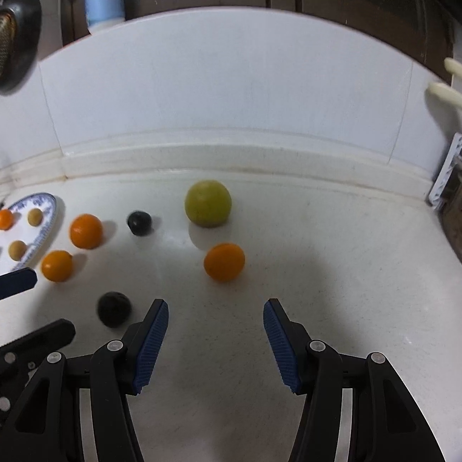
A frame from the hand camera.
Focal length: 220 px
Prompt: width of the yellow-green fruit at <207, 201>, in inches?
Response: 1.9 in.

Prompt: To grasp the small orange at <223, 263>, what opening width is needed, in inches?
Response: 1.3 in.

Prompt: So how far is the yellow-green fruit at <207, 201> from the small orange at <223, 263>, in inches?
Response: 2.7 in.

